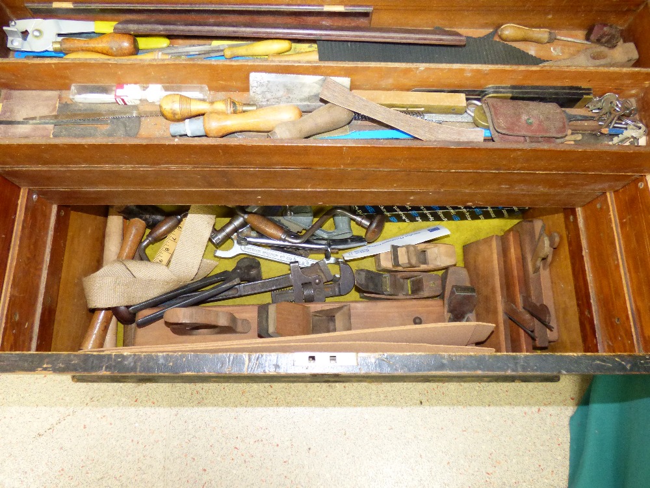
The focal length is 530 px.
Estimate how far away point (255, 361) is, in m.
0.605
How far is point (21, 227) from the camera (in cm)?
74.6
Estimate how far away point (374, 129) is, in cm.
73.1
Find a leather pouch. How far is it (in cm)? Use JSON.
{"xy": [524, 121], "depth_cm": 71.6}
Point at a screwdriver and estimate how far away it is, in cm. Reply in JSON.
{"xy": [532, 35], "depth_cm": 78.5}
